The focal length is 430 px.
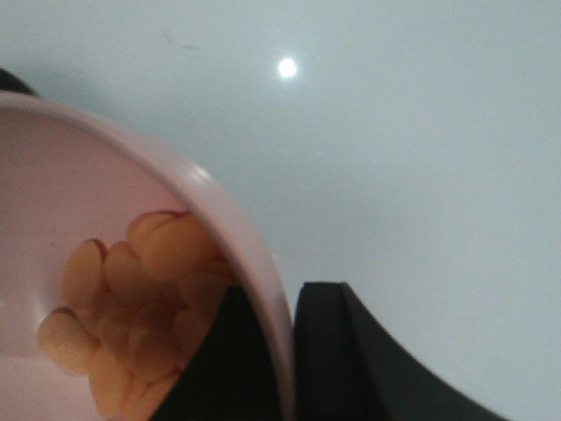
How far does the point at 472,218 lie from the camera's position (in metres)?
0.285

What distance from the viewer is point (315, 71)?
32.1 cm

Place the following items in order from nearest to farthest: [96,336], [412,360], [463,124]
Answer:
[412,360]
[96,336]
[463,124]

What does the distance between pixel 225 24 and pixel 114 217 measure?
238 millimetres

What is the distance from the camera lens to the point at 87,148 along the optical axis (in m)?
0.130

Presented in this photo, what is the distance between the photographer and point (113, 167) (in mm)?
135

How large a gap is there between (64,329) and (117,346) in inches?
0.86

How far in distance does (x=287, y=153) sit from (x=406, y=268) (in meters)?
0.114

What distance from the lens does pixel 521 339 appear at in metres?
0.267

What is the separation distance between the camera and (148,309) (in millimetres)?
154

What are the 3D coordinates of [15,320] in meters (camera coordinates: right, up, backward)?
(-0.096, -0.043, -0.156)

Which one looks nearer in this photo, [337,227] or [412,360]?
[412,360]

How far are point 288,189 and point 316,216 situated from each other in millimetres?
27

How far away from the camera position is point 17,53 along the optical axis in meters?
0.355

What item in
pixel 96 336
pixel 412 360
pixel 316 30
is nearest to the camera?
pixel 412 360

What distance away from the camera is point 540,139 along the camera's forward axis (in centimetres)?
29.2

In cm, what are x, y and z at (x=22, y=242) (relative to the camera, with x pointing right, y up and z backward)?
(-9.1, -1.4, -15.1)

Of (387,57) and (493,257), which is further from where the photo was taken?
(387,57)

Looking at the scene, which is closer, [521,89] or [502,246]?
[502,246]

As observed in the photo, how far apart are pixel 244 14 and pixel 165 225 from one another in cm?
24.8

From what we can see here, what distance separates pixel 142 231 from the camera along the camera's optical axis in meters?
0.147

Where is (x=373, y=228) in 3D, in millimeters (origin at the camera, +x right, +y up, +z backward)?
(60, -18, -287)

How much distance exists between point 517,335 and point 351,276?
10.6 centimetres
